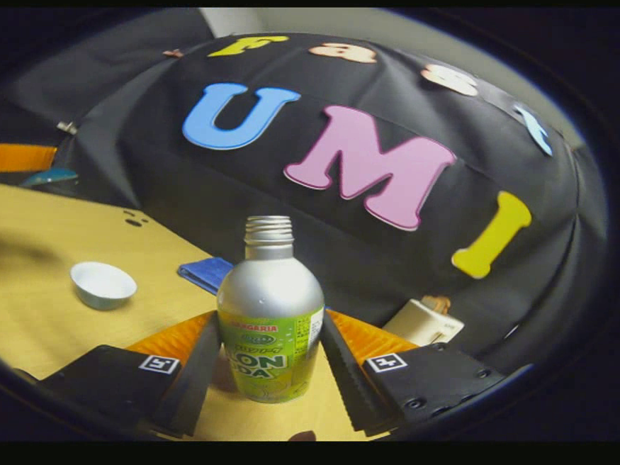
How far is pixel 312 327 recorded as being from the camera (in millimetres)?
116

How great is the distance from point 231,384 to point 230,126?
65.0cm

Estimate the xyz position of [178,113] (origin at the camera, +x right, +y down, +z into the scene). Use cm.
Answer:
(-39.0, -45.2, 47.6)

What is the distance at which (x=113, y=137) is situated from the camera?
1.229 ft

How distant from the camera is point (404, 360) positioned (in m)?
0.071

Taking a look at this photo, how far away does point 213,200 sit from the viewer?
21.32 inches

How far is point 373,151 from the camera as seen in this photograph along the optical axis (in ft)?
1.577

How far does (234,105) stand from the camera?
49.0 cm

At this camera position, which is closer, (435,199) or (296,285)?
(296,285)

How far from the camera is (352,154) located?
48.8 cm

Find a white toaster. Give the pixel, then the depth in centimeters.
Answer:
(423,324), 44.8 centimeters

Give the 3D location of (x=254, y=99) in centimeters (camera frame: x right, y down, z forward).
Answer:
(-13.4, -44.0, 48.2)

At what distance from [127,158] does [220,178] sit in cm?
37.0

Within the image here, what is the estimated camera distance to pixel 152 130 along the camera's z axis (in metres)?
0.459

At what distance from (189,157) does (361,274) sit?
614 millimetres

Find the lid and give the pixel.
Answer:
(49, 176)

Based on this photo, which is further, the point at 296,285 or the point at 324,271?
the point at 324,271

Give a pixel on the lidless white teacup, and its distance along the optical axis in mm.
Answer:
(102,283), 186 mm

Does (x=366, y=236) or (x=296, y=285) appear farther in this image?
(x=366, y=236)

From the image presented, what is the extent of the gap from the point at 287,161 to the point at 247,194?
13.9 centimetres
